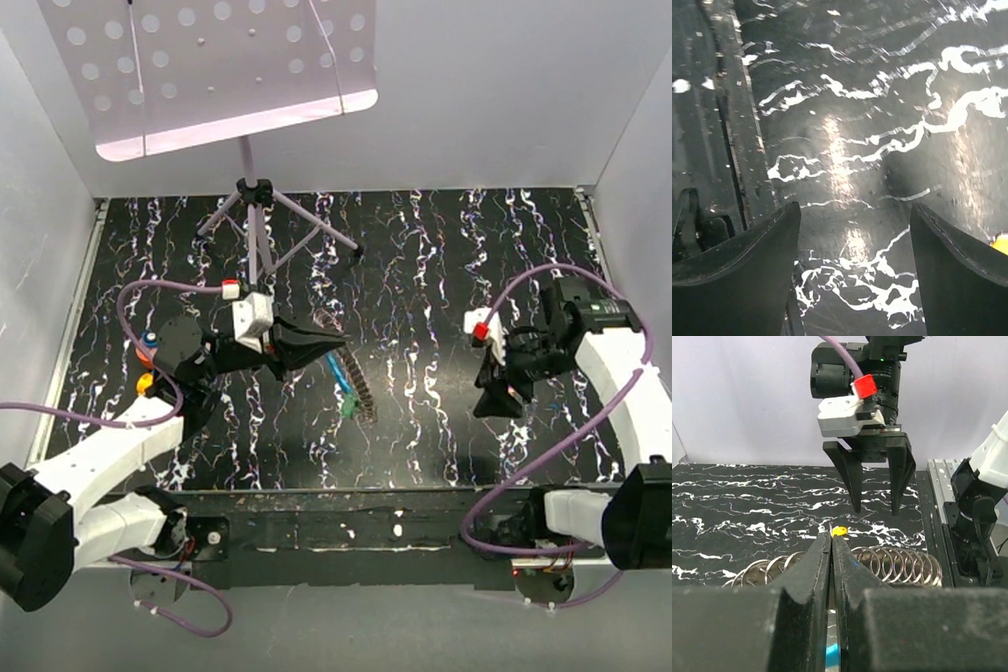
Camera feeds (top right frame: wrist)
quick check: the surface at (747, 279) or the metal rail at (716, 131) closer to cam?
surface at (747, 279)
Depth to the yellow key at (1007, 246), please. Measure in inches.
10.2
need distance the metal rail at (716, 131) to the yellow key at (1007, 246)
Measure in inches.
11.0
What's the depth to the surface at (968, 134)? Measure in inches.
10.2
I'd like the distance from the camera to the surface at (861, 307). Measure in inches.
11.4
